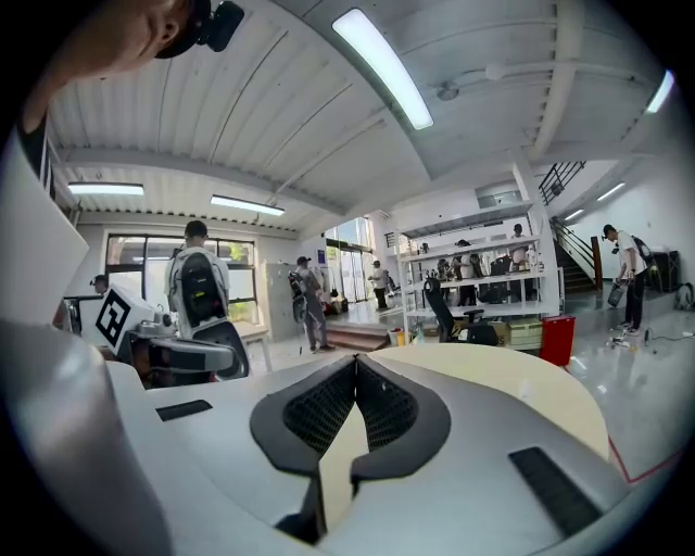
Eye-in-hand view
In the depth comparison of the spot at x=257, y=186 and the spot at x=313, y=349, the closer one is the spot at x=257, y=186.
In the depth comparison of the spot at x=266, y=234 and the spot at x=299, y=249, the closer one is the spot at x=266, y=234.
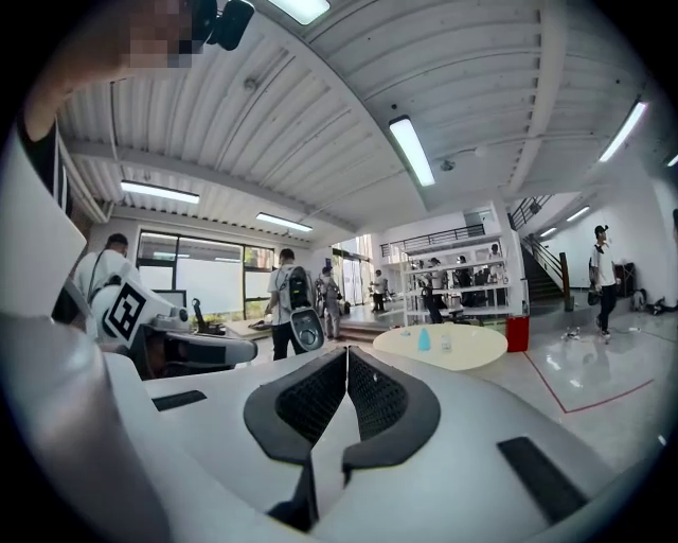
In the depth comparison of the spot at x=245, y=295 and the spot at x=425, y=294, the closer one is the spot at x=425, y=294.
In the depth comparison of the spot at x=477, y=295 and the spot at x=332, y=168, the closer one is the spot at x=332, y=168.
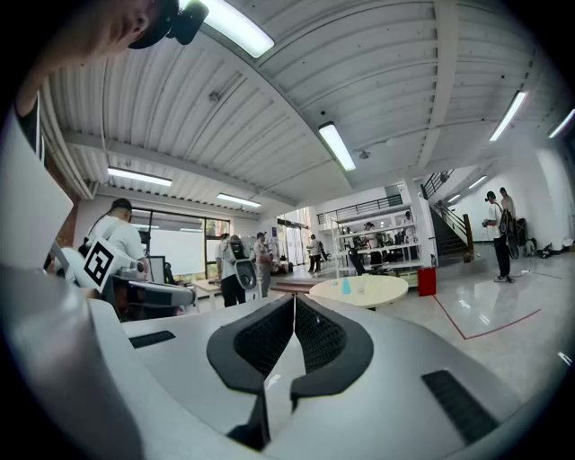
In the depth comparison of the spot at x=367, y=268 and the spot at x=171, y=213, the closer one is the spot at x=367, y=268.
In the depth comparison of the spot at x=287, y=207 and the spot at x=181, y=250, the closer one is the spot at x=181, y=250.
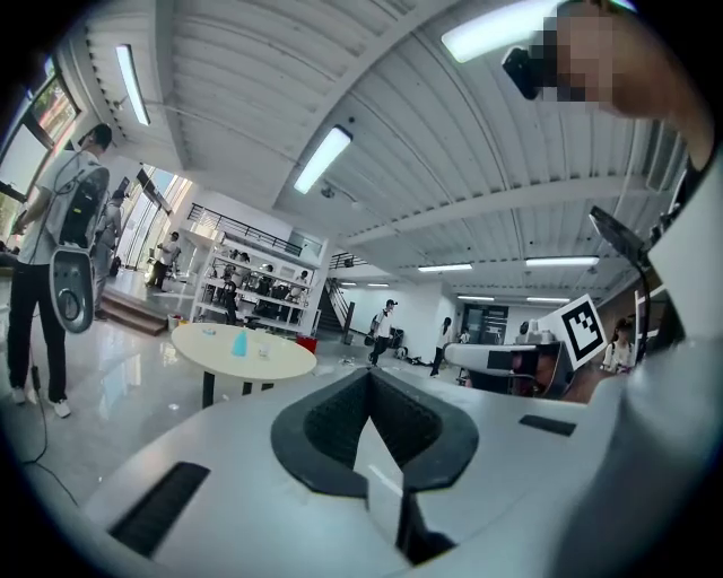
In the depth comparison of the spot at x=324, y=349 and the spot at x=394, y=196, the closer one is the spot at x=394, y=196.
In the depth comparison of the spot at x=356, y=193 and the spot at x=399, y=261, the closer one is the spot at x=356, y=193.
